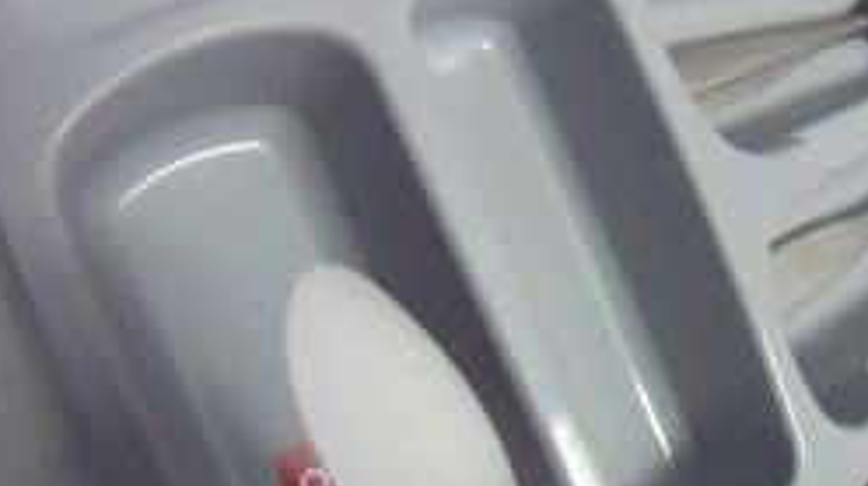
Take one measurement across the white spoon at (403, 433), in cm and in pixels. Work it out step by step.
Actual size ≈ 1.9 cm
Edge pixels: (335, 477), (471, 391)
Size in the image = √((471 − 335)² + (477 − 391)²) = 161 px
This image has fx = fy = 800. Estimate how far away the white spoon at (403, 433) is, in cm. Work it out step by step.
Depth = focal length × actual size / size in the image = 800 × 1.9 / 161 = 9.4 cm
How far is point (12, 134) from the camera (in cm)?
10.5
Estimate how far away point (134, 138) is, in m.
0.13
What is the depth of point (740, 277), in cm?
15.3
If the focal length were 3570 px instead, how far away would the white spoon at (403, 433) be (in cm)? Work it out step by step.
Depth = focal length × actual size / size in the image = 3570 × 1.9 / 161 = 42.1 cm
